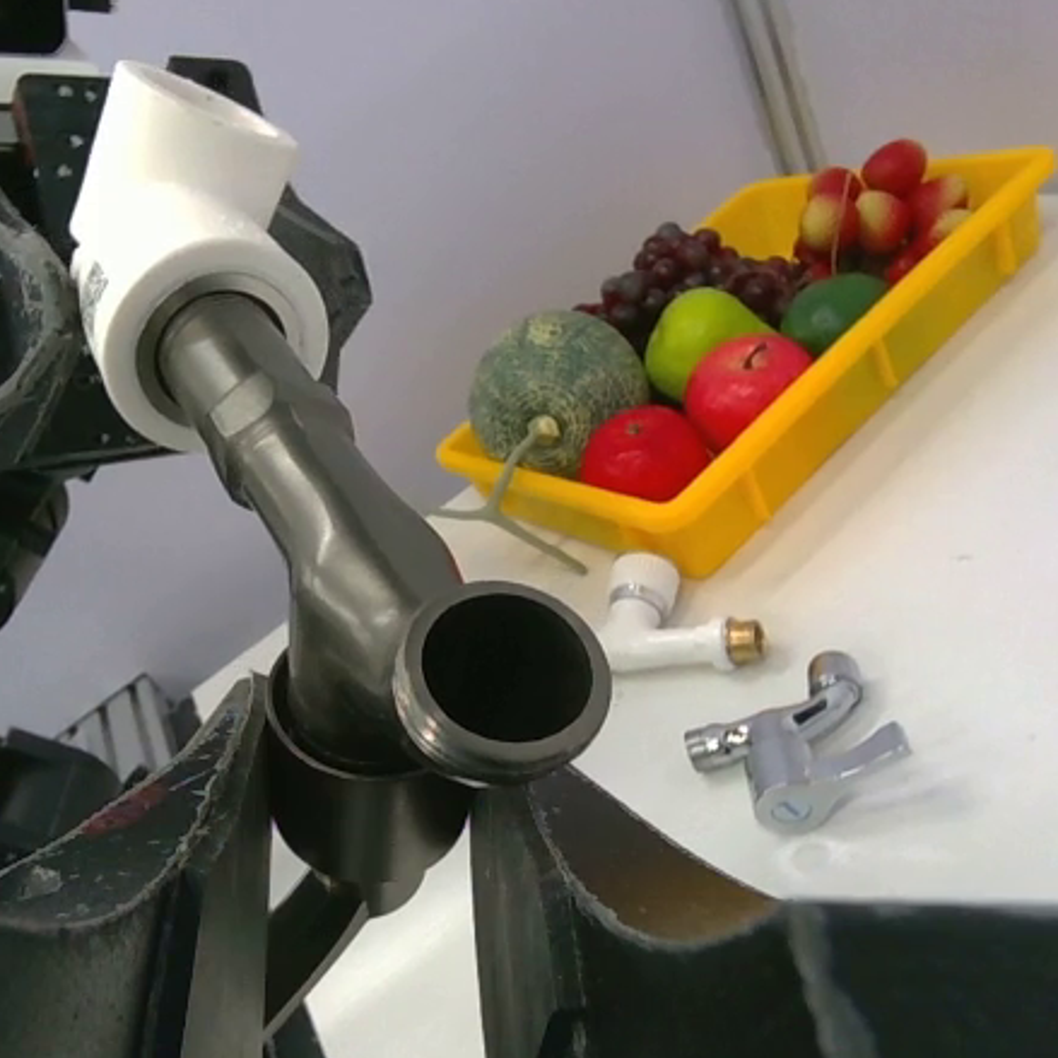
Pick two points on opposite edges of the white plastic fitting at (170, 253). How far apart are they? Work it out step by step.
Actual size ~ 3.4 cm
Edges: (73, 271), (270, 236)
Apparent size = sqrt((270 - 73)**2 + (271 - 236)**2) = 200 px
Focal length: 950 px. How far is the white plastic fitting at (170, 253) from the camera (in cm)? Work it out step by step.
Depth = focal length * actual size / apparent size = 950 * 3.4 / 200 = 16.1 cm
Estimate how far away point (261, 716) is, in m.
0.123
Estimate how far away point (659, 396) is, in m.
0.623
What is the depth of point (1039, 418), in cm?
49.8
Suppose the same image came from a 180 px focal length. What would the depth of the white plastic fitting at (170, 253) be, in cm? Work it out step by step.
Depth = focal length * actual size / apparent size = 180 * 3.4 / 200 = 3.1 cm
